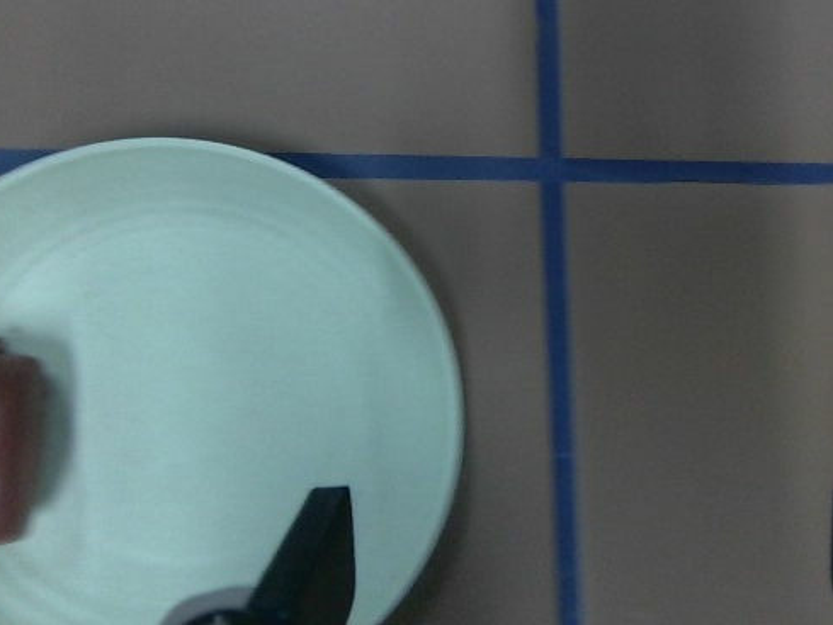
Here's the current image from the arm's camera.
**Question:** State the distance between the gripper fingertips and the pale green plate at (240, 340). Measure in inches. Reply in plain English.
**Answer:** Right now, the pale green plate is 7.2 in from the gripper tips.

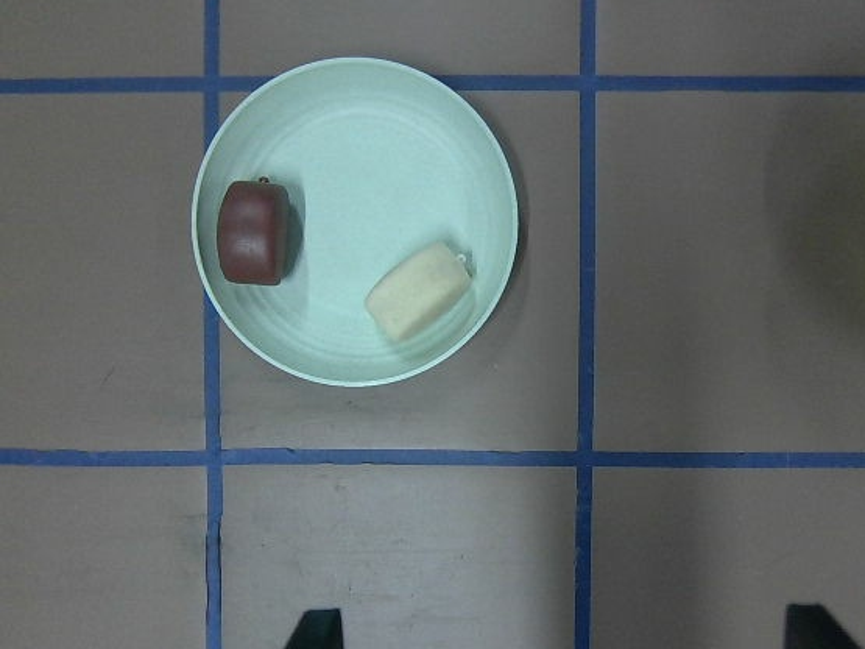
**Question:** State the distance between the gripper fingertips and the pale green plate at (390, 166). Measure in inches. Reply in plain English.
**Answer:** Right now, the pale green plate is 14.1 in from the gripper tips.

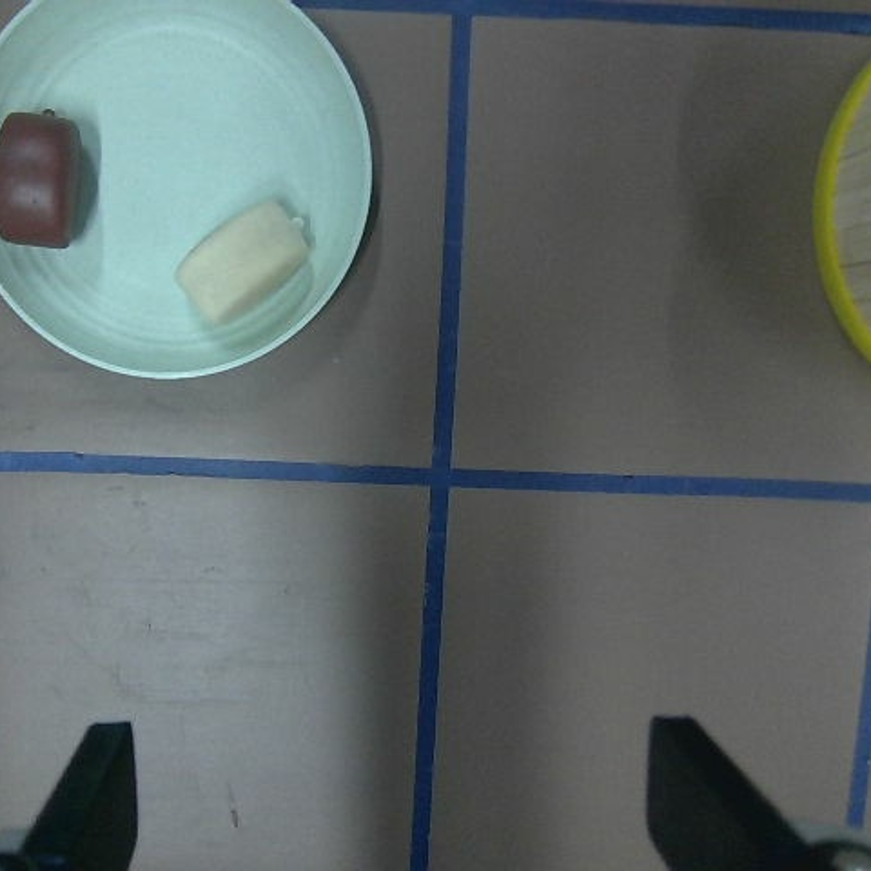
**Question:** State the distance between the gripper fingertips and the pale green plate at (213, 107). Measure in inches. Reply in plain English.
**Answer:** Right now, the pale green plate is 13.7 in from the gripper tips.

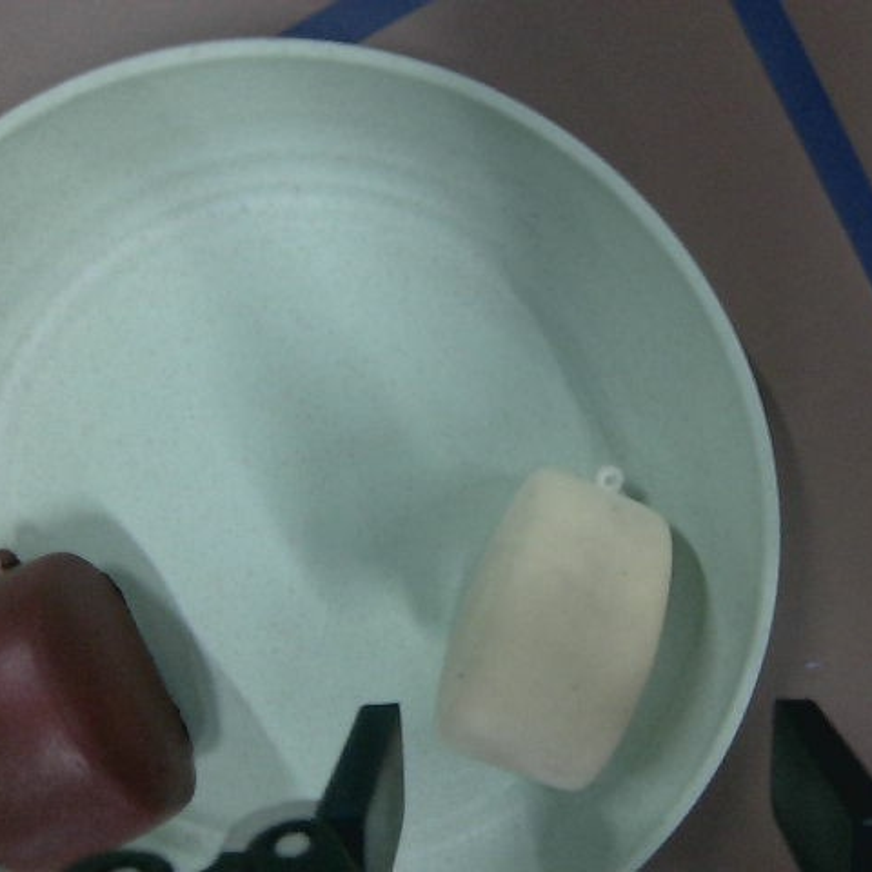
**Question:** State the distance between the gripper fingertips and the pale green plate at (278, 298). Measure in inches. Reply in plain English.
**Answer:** Right now, the pale green plate is 4.4 in from the gripper tips.

